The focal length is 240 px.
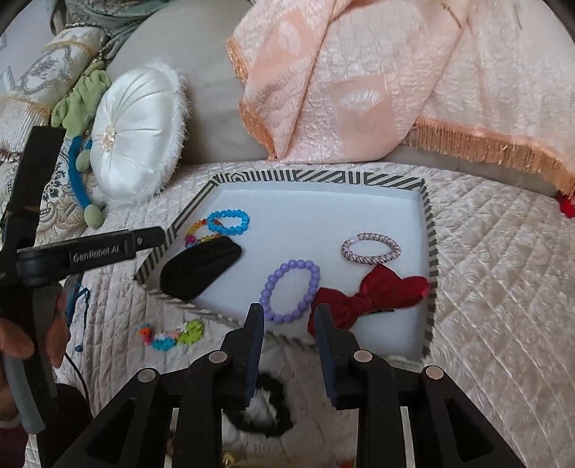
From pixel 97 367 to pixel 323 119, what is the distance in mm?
518

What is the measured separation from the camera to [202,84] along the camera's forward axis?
44.5cm

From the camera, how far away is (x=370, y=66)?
0.28 m

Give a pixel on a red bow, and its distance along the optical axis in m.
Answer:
(372, 294), 0.195 m

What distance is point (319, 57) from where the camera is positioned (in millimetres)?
317

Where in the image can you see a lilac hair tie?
(371, 248)

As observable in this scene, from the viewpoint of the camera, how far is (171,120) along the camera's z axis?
42.4 centimetres

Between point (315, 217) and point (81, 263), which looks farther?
point (315, 217)

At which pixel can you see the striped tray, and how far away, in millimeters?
(314, 177), 331 millimeters

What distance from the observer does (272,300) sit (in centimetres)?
23.5

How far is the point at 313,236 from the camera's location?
0.933 feet

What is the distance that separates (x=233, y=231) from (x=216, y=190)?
4.85 inches

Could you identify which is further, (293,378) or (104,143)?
(104,143)

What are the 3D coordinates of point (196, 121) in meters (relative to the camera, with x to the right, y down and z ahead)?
(-0.222, -0.282, 0.512)

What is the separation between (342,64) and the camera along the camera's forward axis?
1.000 ft

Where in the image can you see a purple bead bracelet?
[289,290]

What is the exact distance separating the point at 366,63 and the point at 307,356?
0.40 meters

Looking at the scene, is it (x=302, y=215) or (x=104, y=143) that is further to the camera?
(x=104, y=143)

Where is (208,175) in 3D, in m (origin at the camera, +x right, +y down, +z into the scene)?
(-0.178, -0.135, 0.512)

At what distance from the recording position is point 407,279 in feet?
0.60

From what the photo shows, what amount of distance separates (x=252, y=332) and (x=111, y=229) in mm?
538

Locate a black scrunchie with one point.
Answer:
[264, 406]

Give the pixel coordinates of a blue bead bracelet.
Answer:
[229,221]
